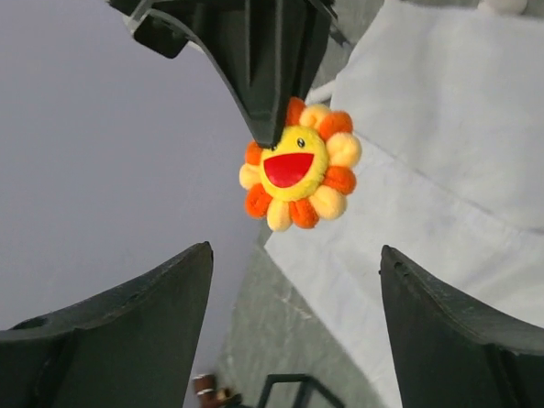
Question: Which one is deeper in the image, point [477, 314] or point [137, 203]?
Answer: Point [137, 203] is further.

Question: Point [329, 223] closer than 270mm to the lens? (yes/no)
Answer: No

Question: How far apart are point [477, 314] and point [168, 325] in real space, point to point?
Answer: My estimate is 76mm.

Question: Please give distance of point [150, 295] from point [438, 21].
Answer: My estimate is 531mm.

